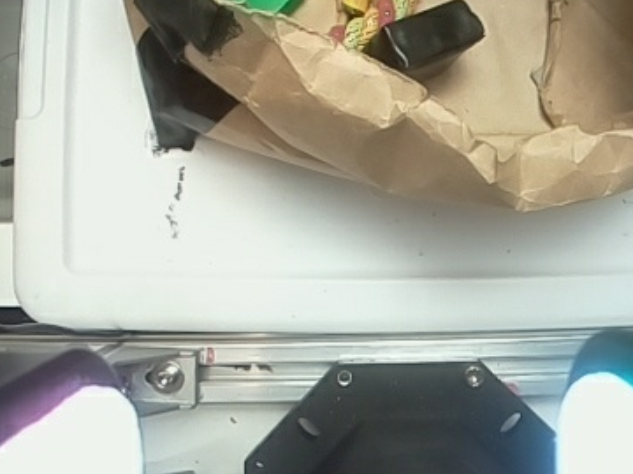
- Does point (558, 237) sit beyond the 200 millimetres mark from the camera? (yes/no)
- Yes
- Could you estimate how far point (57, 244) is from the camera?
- Point (57, 244) is at a depth of 293 millimetres.
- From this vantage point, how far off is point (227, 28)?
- In this image, the depth of point (227, 28) is roughly 187 millimetres.
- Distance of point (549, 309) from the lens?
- Point (549, 309) is at a depth of 291 millimetres.
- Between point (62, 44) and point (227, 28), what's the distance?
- Straight-line distance, point (62, 44) to point (227, 28): 150 millimetres.
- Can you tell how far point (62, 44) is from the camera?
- In camera coordinates, point (62, 44) has a depth of 291 millimetres.
